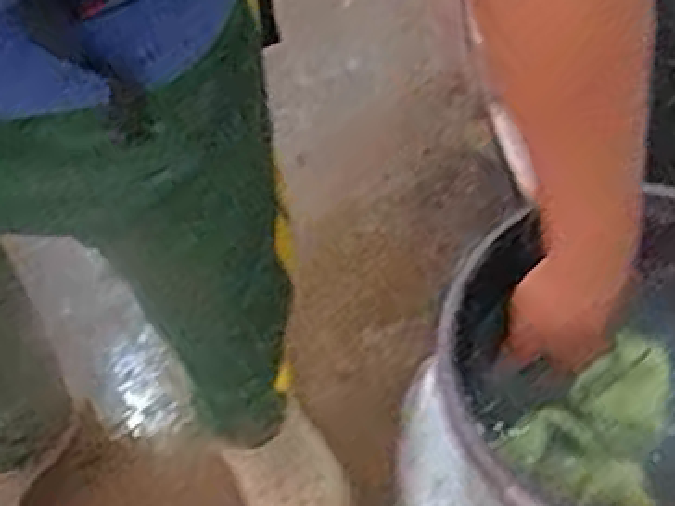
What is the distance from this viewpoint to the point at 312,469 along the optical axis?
4.117 feet

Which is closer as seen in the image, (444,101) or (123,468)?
(123,468)

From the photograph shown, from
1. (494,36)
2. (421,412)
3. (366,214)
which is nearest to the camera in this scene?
(494,36)

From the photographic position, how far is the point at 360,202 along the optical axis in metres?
1.460

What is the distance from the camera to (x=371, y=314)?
137.7 cm

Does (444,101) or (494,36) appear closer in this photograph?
(494,36)

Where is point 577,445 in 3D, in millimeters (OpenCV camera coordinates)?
(154, 124, 671)

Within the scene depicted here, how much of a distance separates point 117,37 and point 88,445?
2.645 feet

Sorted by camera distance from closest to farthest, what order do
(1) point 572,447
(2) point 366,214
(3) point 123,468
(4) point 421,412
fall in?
1. (1) point 572,447
2. (4) point 421,412
3. (3) point 123,468
4. (2) point 366,214

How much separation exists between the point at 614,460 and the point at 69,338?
32.79 inches

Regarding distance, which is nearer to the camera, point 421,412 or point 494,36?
point 494,36

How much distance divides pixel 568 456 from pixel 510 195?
2.424 ft

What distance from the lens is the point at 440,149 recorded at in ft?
4.770

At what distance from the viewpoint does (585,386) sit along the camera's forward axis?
2.224ft

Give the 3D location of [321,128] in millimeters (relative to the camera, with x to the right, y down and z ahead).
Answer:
(-23, -180, 1524)

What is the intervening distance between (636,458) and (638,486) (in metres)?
0.022

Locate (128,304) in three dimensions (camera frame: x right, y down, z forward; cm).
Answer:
(-26.6, 6.6, 136.2)

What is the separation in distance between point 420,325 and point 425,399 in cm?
47.5

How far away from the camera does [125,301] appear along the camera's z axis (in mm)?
1355

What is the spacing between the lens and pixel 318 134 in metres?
1.523

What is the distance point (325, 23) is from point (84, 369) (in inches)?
24.50

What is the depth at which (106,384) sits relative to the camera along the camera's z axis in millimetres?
1315

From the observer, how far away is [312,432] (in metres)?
1.297
